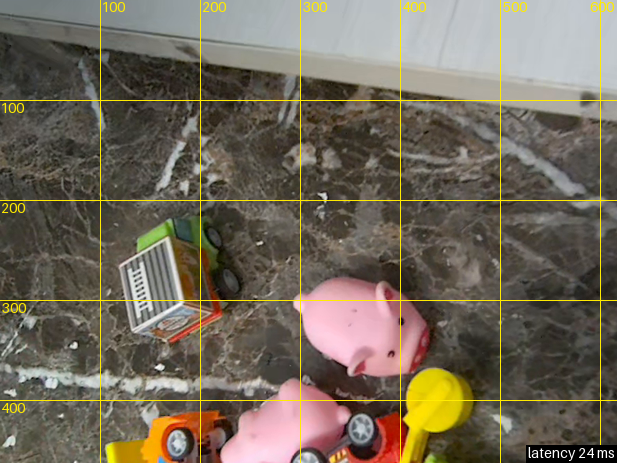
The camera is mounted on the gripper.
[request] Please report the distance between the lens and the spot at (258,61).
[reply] 19.5cm
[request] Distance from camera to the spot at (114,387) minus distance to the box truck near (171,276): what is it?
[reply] 4.8cm
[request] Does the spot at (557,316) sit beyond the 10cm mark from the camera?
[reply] yes
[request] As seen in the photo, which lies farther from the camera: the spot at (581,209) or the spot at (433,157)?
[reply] the spot at (433,157)
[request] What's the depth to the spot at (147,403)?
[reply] 25.3cm
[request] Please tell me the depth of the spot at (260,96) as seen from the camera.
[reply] 26.6cm
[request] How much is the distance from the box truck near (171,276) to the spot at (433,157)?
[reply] 11.4cm
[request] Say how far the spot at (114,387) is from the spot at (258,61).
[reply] 16.1cm
